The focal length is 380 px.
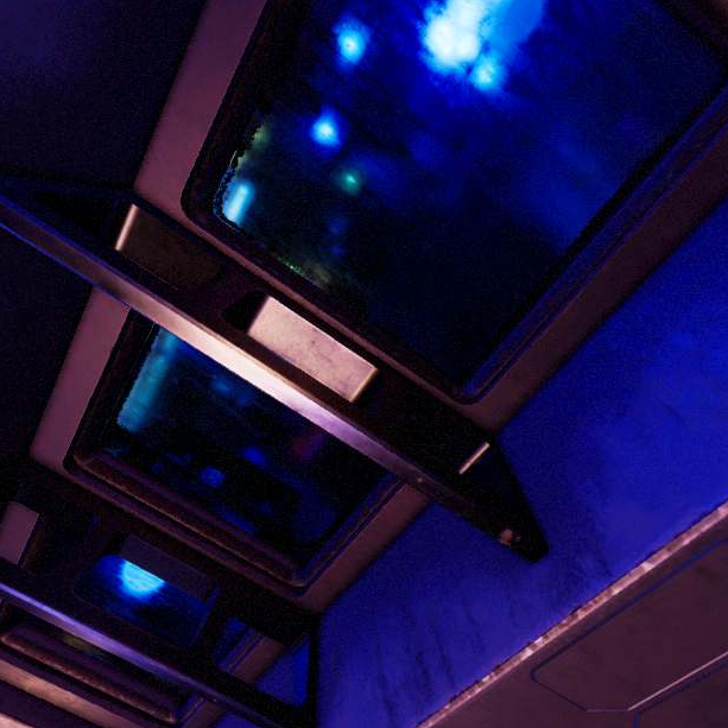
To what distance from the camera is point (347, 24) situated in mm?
1106

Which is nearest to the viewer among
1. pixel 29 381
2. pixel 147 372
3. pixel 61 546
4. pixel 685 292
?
pixel 685 292

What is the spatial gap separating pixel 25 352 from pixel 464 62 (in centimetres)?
160

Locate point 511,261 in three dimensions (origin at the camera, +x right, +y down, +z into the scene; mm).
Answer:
(494, -343, 1290)

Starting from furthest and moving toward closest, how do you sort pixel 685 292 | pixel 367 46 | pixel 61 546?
1. pixel 61 546
2. pixel 367 46
3. pixel 685 292

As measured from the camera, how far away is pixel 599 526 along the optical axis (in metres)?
0.91

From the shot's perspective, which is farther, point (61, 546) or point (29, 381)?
point (61, 546)

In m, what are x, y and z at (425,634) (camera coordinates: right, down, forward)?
(0.19, 0.84, 1.17)

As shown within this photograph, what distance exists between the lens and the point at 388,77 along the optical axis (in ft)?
3.74

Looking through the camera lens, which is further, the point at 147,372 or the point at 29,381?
the point at 147,372

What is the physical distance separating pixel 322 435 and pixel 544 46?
145cm

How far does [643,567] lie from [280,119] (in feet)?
4.98

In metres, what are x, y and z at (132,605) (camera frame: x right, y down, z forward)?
(-1.25, 1.30, 2.01)

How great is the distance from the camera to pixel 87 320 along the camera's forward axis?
128 cm

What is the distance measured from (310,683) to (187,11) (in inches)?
86.9

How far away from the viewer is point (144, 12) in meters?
0.87

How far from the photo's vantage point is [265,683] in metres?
1.79

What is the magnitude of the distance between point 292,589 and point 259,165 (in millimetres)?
1717

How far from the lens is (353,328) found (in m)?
1.26

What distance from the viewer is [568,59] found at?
1.10m

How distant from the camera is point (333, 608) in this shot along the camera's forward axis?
63.7 inches

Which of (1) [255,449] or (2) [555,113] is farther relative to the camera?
(1) [255,449]

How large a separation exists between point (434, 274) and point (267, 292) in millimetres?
569
